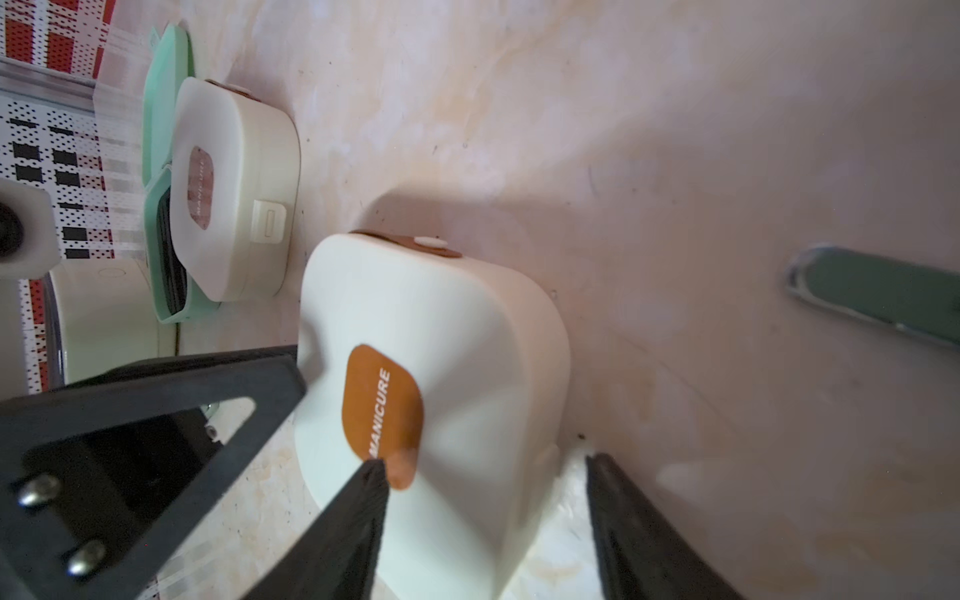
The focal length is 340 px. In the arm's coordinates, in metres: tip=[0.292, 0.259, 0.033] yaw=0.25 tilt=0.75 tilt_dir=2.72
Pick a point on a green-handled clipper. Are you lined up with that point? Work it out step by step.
Green-handled clipper: pixel (873, 295)
Where the gripper would land, going straight down: (482, 488)
Offset right in the picture ≈ 0.078 m
Offset up in the picture ≈ 0.052 m
Picture right, in the arm's axes = (cos(yaw), sin(yaw)) = (cos(0.25), sin(0.25)) = (0.969, 0.247)
Picture up, in the arm's axes = (-sin(yaw), cos(yaw)) = (-0.247, 0.969)
Move = offset right * picture right + offset up * picture up = 0.078 * (0.969, 0.247) + 0.052 * (-0.247, 0.969) = (0.063, 0.070) m
Goal = tip + move = (0.292, 0.259) + (0.063, 0.070) = (0.355, 0.329) m
Distance to move = sqrt(0.063^2 + 0.070^2) = 0.094 m
Lined up (within 0.02 m)? 0.094 >= 0.02, so no
